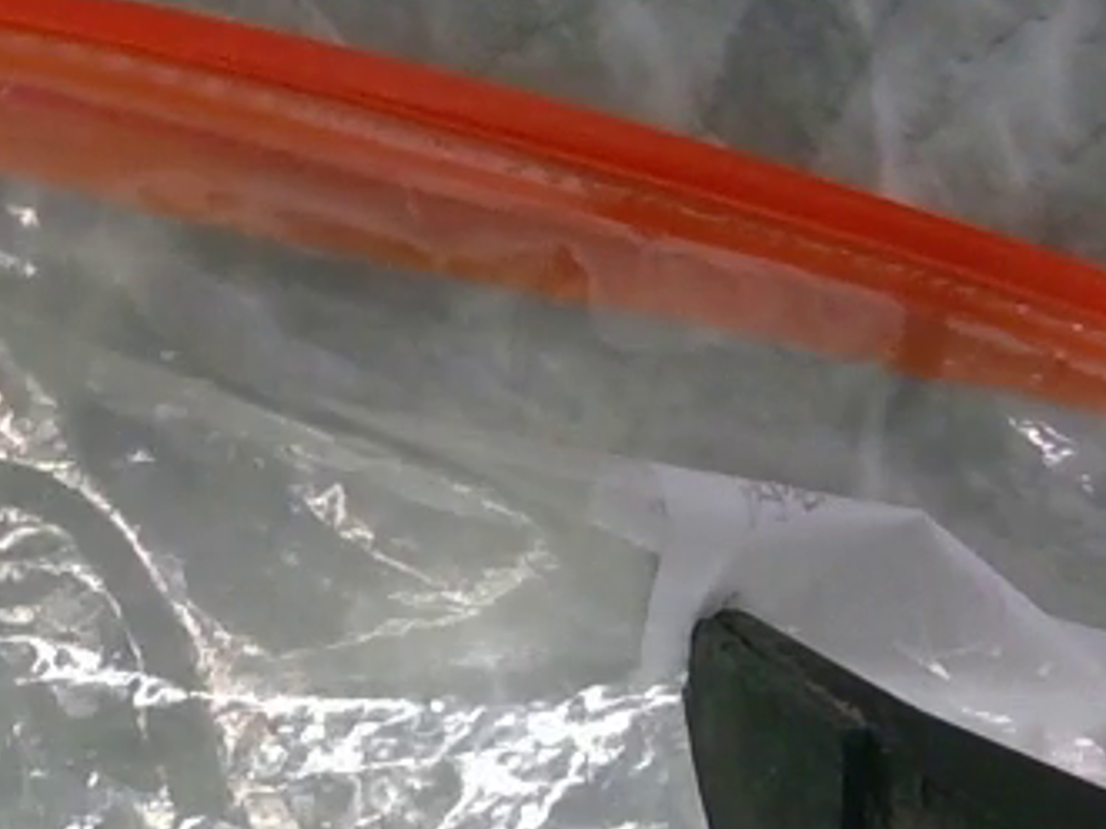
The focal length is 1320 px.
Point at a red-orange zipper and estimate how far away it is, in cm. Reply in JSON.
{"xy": [182, 115], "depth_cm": 12.5}
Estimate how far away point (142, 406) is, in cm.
14.6
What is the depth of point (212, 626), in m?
0.161
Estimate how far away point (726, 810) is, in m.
0.127
